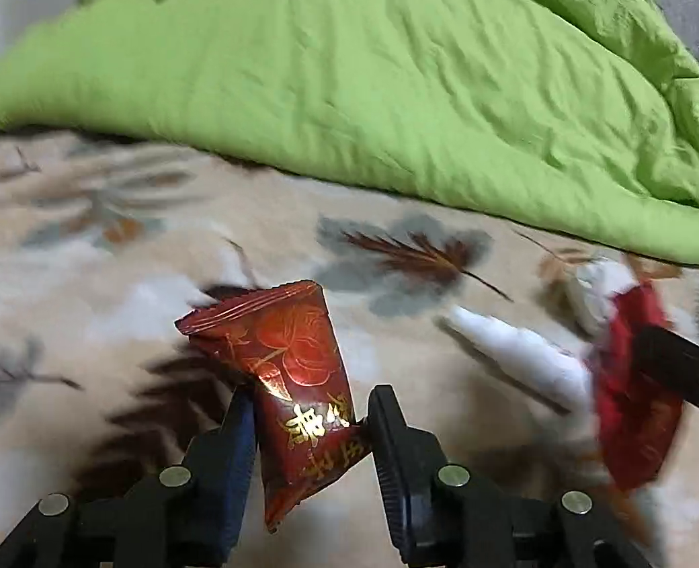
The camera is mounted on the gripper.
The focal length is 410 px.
Prompt: Which one is farther, camera-wise: the dark red snack packet at column 294, row 381 or the green duvet at column 385, row 65?
A. the green duvet
B. the dark red snack packet
Response: A

Prompt: Which one is farther, camera-wise: pixel column 338, row 380 or pixel column 402, row 259?
A. pixel column 402, row 259
B. pixel column 338, row 380
Response: A

Prompt: Which one is farther, camera-wise: pixel column 294, row 409 or pixel column 323, row 92?
A. pixel column 323, row 92
B. pixel column 294, row 409
Response: A

Prompt: Which one is farther, camera-wise: pixel column 243, row 366 or pixel column 164, row 228?
A. pixel column 164, row 228
B. pixel column 243, row 366
Response: A

Prompt: Could you estimate how far pixel column 23, row 280 is from the camera?
A. 21.1 cm
B. 35.4 cm
Response: A

Prompt: How far is pixel column 243, row 366 located from pixel column 294, row 409?
Response: 1.7 cm

